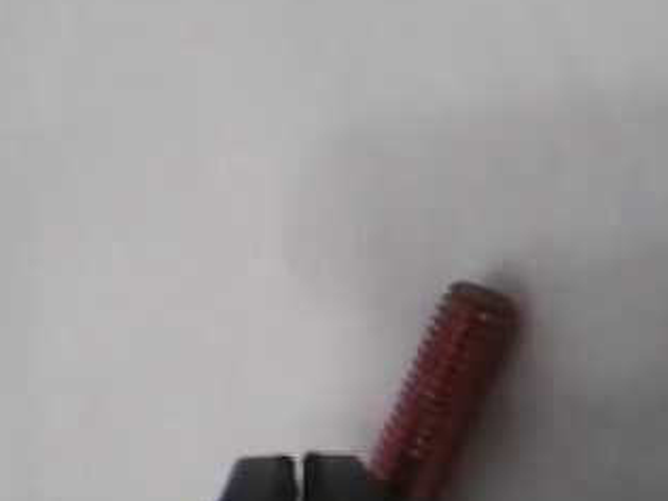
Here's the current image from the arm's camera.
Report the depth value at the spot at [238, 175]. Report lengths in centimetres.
17.4
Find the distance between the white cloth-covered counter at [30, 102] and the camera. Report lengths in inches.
8.9
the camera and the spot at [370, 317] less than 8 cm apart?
No
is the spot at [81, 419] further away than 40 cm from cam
No
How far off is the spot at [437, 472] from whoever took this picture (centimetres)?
13.2
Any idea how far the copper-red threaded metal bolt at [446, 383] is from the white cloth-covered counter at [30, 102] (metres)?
0.135
